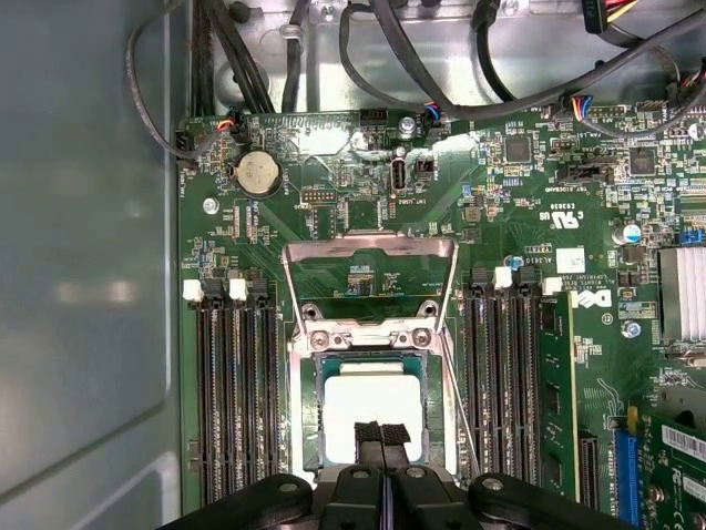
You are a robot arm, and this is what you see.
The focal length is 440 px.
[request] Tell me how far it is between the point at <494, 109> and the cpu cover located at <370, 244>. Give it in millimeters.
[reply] 84 millimeters
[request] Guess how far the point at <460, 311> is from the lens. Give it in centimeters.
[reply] 20.3 centimeters
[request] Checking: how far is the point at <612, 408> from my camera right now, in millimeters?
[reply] 200 millimeters
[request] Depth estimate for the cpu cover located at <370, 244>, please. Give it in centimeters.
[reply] 20.6 centimeters
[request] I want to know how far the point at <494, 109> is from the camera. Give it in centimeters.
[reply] 20.0 centimeters
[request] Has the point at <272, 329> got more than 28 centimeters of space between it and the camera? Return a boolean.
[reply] false
